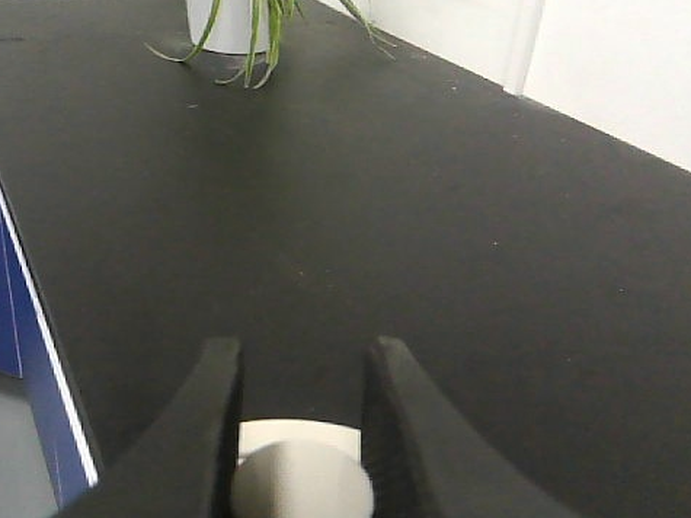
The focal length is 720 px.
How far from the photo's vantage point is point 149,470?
8.1cm

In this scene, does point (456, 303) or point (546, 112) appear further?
point (546, 112)

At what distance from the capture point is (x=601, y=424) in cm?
49.1

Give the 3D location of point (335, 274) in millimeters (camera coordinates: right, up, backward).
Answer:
(-9, -13, -610)

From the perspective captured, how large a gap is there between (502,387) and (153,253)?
307 mm

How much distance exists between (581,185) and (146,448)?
2.588ft

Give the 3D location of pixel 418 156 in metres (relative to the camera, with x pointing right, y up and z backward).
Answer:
(0.085, 0.121, -0.842)

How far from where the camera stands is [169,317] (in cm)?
53.9

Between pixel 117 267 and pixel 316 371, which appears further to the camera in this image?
pixel 117 267

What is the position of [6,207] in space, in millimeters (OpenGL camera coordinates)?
(-343, 52, -705)

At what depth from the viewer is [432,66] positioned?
1159 mm

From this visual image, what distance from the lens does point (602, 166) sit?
86.8cm

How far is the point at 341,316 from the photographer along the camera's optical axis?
56.0cm

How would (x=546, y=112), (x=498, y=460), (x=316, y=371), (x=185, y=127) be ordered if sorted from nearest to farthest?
(x=498, y=460)
(x=316, y=371)
(x=185, y=127)
(x=546, y=112)

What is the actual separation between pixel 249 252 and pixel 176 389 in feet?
0.584

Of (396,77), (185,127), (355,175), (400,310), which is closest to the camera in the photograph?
(400,310)

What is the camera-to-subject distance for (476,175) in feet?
2.670

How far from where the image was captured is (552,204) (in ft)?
2.518

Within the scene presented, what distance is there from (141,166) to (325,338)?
33.7 cm

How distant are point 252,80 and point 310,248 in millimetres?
462

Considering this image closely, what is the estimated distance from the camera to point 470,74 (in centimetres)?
114.1

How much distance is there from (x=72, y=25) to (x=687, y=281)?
1.030 meters
